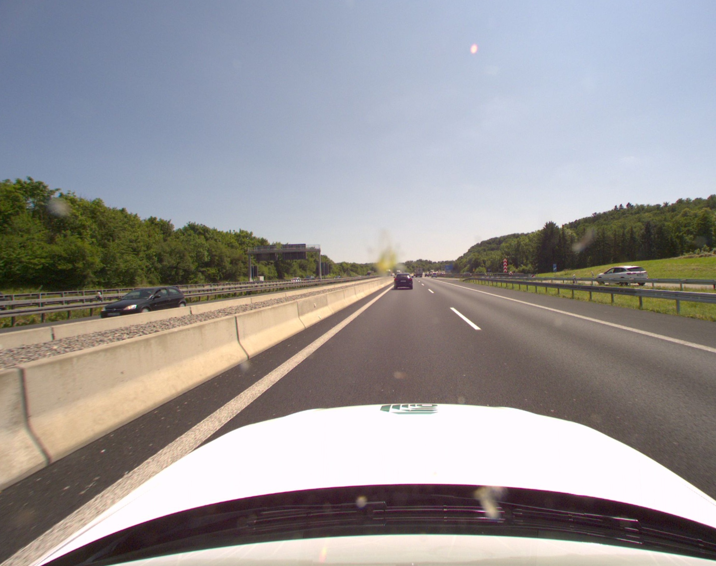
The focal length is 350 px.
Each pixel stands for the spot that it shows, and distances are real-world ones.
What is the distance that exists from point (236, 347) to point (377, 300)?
557 inches

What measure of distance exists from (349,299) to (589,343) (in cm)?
1258

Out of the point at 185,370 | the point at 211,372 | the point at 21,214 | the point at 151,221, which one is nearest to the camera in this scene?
the point at 185,370

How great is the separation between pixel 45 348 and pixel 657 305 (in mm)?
17894

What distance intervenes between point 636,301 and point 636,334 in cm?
989

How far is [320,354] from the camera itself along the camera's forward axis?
6.81m

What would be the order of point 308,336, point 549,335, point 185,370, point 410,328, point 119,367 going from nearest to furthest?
point 119,367 → point 185,370 → point 549,335 → point 308,336 → point 410,328

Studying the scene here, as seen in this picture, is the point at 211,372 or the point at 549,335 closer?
the point at 211,372

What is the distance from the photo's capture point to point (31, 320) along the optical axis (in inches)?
860

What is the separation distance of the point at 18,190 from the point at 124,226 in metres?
12.5

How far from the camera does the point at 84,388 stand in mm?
3820

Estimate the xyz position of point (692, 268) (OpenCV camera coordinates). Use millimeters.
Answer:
(43004, -1817, 39536)

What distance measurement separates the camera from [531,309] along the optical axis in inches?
525

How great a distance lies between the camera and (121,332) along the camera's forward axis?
680 centimetres

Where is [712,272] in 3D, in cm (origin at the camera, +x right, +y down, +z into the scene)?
(4175, -120, 3593)

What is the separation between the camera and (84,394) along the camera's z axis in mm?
3825

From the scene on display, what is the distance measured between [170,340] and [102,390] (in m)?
1.10

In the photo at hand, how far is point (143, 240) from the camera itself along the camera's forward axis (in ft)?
198

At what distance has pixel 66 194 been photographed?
52.3 m

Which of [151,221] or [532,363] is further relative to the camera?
[151,221]

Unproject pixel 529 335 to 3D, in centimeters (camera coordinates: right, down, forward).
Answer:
(407, 123, 785)

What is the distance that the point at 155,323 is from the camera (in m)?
7.96

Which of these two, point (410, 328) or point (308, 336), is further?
point (410, 328)
